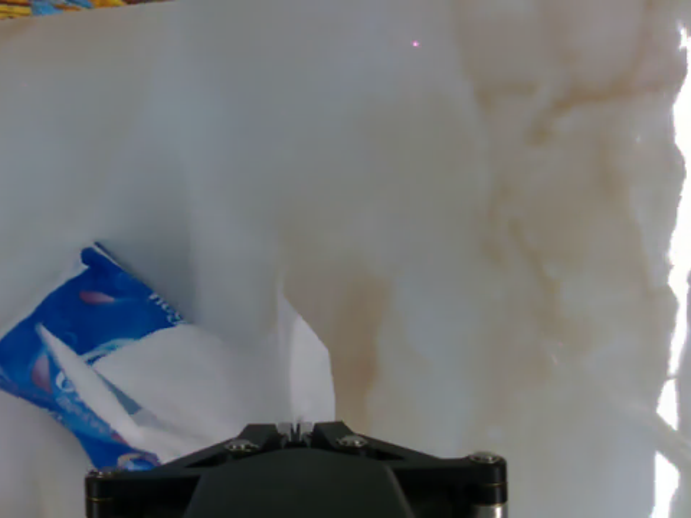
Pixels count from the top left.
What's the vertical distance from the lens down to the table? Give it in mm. 429
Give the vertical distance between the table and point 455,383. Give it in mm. 0
